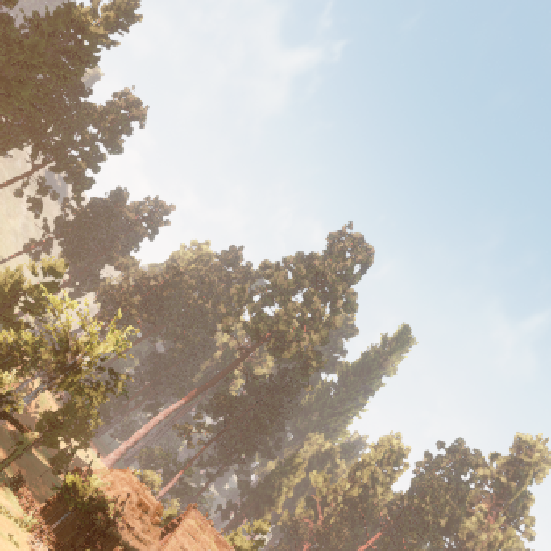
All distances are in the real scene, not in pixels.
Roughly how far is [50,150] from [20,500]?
4162 cm

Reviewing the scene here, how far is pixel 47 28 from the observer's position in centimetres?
5637

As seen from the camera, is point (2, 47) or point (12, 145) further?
point (12, 145)

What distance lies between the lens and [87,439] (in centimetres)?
6050

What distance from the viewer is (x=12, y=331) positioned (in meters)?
47.5

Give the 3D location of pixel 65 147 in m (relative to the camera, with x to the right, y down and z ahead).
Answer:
(-24.90, -14.84, 64.92)

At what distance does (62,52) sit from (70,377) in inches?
1388

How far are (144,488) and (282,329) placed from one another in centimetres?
3809

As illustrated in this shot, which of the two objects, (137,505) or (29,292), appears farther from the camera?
(29,292)

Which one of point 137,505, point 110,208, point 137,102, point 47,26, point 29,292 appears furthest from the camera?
point 110,208

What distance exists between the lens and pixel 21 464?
4579cm

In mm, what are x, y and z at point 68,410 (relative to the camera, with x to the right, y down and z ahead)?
(-19124, 12861, 48472)

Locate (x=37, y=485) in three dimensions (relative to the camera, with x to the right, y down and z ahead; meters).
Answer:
(-20.50, 18.56, 44.83)

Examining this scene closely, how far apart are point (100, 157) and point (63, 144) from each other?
4799mm

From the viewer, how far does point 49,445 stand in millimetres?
47751

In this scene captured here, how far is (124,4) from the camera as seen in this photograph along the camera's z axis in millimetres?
59836

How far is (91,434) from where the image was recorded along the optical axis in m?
61.4

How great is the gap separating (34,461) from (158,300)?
3060 centimetres

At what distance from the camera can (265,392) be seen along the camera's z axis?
78.6 metres

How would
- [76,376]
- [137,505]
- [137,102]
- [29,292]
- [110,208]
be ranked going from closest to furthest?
[137,505], [76,376], [29,292], [137,102], [110,208]

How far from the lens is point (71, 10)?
57197 mm

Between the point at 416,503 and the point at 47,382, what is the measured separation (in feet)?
188

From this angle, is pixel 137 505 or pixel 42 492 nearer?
pixel 137 505
